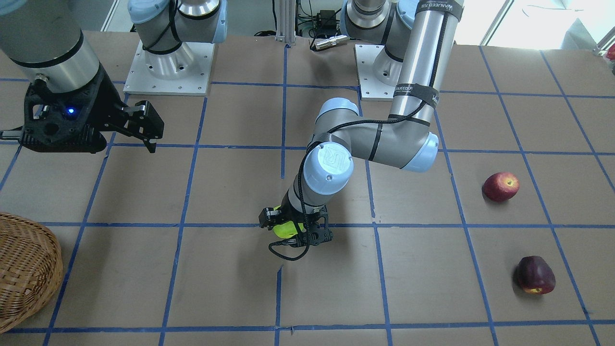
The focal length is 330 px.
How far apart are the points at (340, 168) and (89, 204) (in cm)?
69.8
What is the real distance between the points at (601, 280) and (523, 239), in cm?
19.0
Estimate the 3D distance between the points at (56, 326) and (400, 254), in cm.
78.6
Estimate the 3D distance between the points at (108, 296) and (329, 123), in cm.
62.5
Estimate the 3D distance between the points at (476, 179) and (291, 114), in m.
0.570
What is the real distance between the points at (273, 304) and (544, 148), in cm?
90.5
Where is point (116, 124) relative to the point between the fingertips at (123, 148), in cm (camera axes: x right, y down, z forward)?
3.3, -2.7, -7.6
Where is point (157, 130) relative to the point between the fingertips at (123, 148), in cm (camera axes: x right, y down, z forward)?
7.8, -2.3, -4.9
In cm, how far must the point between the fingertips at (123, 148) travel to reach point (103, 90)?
15.6
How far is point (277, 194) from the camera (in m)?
0.897
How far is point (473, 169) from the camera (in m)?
0.963
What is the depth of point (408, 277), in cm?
80.1
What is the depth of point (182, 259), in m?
0.799
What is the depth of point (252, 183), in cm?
90.9
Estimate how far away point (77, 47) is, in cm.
35.7
